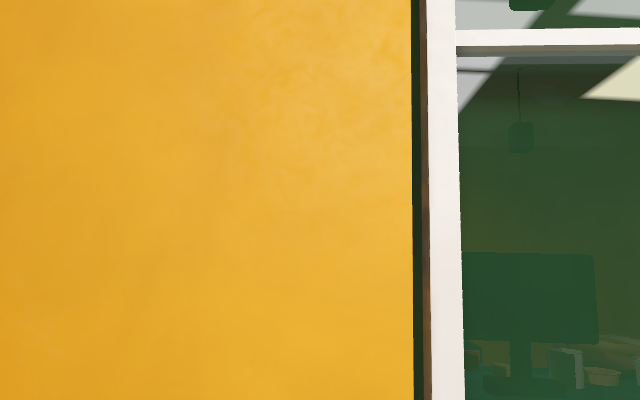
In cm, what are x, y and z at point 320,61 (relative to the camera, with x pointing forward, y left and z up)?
(76.8, -0.1, 23.7)

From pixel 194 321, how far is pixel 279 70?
0.44 m

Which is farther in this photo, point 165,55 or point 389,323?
point 165,55

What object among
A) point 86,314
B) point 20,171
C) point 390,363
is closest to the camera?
point 390,363

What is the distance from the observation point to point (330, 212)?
723 mm

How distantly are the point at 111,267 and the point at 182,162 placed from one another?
20.6 cm

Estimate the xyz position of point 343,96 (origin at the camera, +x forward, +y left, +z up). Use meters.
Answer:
(0.754, -0.040, 0.174)

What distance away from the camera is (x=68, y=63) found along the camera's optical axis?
801 mm

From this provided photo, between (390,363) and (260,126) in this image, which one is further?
(260,126)

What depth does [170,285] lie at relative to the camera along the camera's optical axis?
0.72m

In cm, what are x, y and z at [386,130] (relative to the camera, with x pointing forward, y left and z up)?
(73.9, -11.0, 11.5)

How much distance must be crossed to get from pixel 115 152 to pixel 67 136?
0.09 meters

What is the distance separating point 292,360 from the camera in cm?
68.8

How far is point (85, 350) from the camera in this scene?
713 mm

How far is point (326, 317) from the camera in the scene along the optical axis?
0.69 metres

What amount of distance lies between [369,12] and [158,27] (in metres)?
0.38

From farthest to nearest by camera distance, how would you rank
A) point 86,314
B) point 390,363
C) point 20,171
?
point 20,171 > point 86,314 > point 390,363

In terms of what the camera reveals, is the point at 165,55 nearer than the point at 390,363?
No

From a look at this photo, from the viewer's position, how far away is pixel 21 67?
0.81 meters

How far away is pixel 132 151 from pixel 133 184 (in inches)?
2.28

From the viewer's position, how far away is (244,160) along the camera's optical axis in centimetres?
74.8

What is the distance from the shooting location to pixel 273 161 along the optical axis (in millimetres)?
744

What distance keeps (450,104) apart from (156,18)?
0.54 metres
